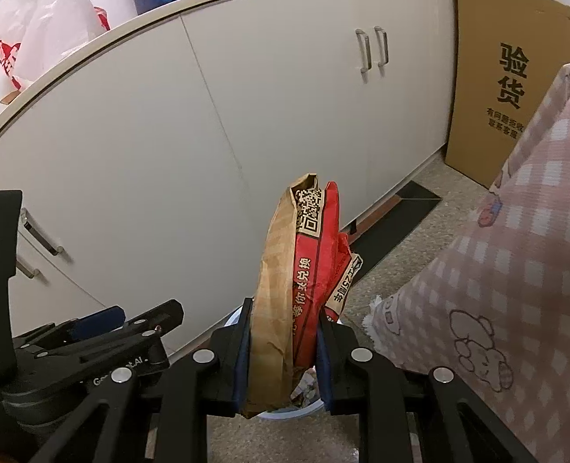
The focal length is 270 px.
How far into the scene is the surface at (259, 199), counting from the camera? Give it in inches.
22.0
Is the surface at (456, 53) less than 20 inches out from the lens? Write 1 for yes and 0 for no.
0
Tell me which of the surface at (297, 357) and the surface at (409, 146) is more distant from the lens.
surface at (409, 146)
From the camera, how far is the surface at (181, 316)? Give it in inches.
6.8
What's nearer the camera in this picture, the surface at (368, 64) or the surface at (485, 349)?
surface at (485, 349)
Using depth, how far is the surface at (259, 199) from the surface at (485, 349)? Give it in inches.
19.2
